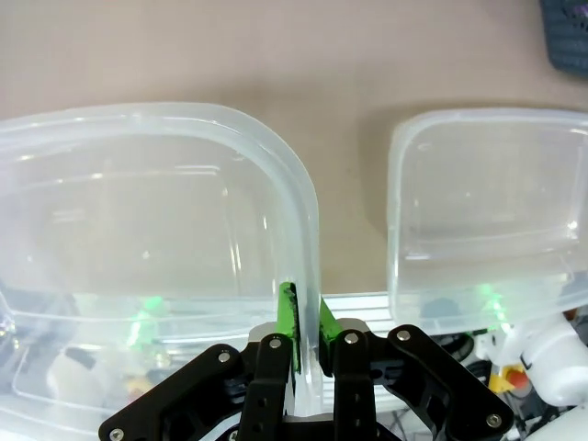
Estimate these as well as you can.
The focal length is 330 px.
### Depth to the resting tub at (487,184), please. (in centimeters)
33.0

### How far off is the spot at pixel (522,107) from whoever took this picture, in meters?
0.288

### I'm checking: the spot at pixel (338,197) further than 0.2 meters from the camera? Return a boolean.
true

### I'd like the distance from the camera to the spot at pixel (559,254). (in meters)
0.360

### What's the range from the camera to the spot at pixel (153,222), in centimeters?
35.7

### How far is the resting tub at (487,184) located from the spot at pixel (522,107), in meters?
0.098

